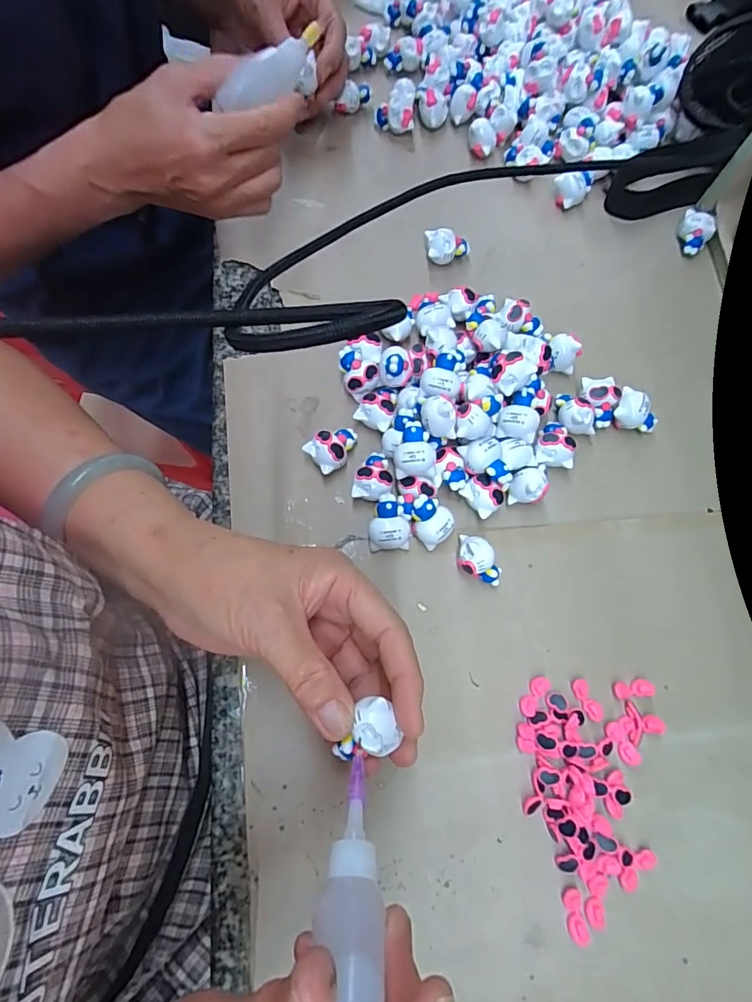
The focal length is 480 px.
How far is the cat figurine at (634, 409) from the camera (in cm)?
33.0
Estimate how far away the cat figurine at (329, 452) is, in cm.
31.2
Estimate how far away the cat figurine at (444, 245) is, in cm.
36.3
